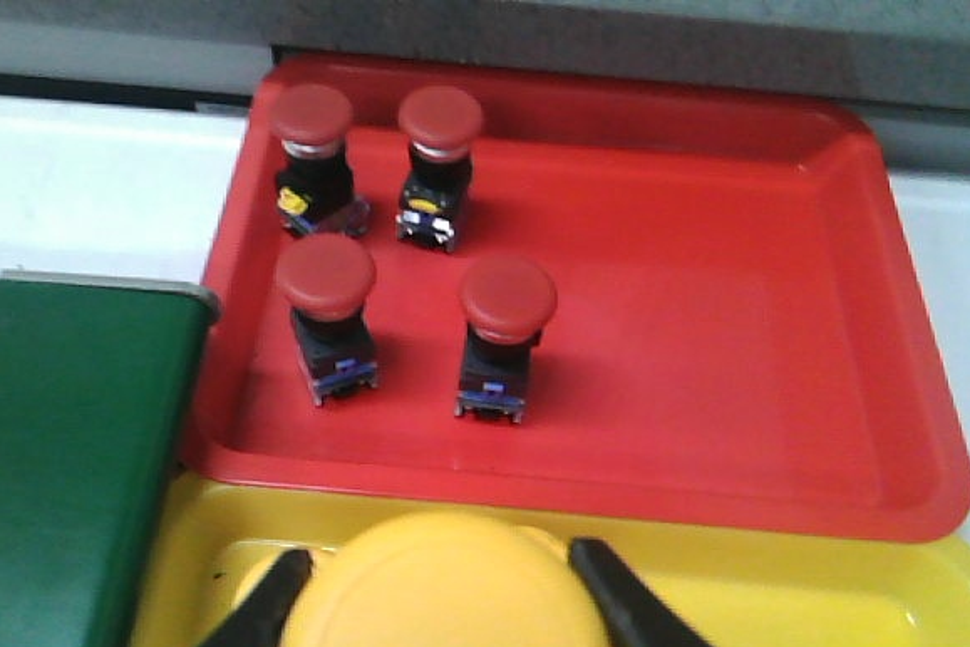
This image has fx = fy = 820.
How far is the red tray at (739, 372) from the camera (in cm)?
36.6
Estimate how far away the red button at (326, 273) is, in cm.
32.4
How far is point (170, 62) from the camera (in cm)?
44.6
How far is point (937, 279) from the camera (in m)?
0.430
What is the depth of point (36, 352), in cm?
29.6
